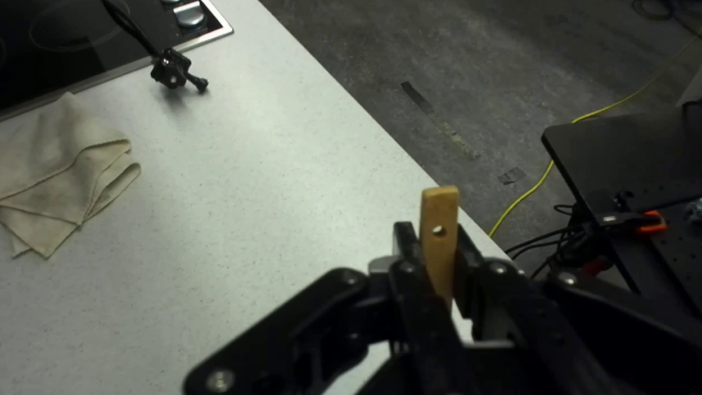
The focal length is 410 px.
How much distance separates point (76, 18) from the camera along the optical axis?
0.61 meters

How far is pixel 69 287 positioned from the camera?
0.39 m

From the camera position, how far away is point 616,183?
60.2 cm

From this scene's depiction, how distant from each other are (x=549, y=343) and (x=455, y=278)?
58mm

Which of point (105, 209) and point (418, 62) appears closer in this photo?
point (105, 209)

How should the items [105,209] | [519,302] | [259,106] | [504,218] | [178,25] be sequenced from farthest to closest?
[504,218] > [178,25] > [259,106] > [105,209] > [519,302]

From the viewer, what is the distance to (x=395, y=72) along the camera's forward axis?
1.89 meters

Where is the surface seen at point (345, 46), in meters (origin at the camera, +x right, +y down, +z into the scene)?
(-0.026, -0.726, 1.987)

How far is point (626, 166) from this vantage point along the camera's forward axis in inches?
24.37

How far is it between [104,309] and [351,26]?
196.4cm

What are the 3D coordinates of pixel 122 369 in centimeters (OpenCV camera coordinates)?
(-19.5, 14.7, 35.4)

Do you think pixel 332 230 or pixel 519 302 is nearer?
pixel 519 302

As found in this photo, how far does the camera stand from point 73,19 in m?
0.61

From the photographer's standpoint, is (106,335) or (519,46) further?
(519,46)

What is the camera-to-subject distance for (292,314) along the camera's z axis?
0.343 feet

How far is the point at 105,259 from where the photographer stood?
0.41 metres

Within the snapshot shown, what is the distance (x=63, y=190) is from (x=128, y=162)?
0.07m

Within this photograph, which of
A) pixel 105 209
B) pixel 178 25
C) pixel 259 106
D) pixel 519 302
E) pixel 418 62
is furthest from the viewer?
pixel 418 62

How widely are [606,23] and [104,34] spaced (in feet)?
7.63

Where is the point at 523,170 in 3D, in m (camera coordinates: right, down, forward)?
(0.664, -0.105, 1.593)

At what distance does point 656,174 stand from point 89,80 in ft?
2.64

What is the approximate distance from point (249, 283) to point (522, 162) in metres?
1.46

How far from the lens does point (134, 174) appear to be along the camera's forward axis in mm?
460
